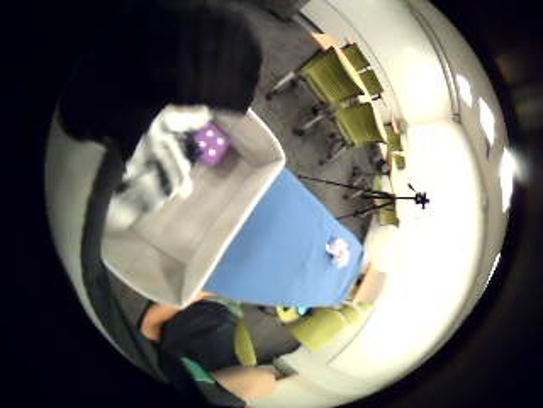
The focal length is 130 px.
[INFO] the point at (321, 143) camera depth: 141 cm
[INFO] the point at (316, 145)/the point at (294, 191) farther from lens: The point at (316, 145)
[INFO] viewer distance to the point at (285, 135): 121 cm
